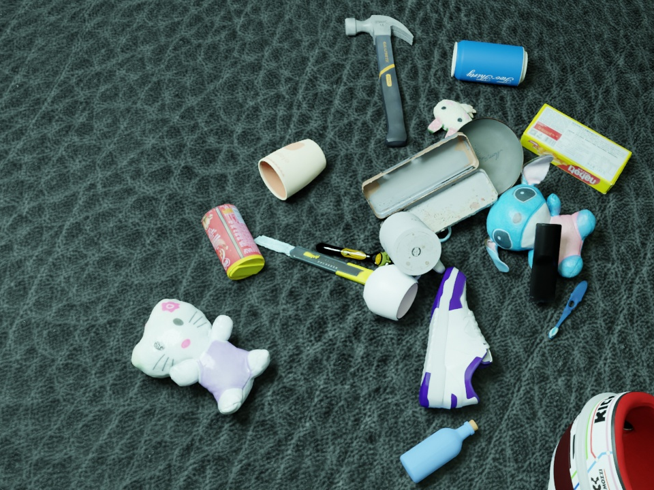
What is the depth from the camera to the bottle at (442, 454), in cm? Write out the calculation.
Edge pixels: (406, 471), (476, 424)
Actual size across the view ≈ 13.5 cm
Size in pixels = √((476 − 406)² + (471 − 424)²) = 84 px
Focal length ≈ 630 px
Distance = focal length × actual size ÷ size in pixels = 630 × 13.5 ÷ 84 = 101.2 cm
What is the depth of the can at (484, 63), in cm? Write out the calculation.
Edge pixels: (452, 58), (527, 66)
Actual size across the view ≈ 15.4 cm
Size in pixels = √((527 − 452)² + (66 − 58)²) = 75 px
Distance = focal length × actual size ÷ size in pixels = 630 × 15.4 ÷ 75 = 129.4 cm
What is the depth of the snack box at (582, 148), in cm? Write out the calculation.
Edge pixels: (530, 122), (620, 174)
Actual size across the view ≈ 20.5 cm
Size in pixels = √((620 − 530)² + (174 − 122)²) = 104 px
Distance = focal length × actual size ÷ size in pixels = 630 × 20.5 ÷ 104 = 124.2 cm
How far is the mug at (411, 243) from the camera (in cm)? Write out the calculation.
Edge pixels: (380, 242), (441, 242)
Actual size across the view ≈ 10.4 cm
Size in pixels = 441 − 380 = 61 px
Distance = focal length × actual size ÷ size in pixels = 630 × 10.4 ÷ 61 = 107.4 cm
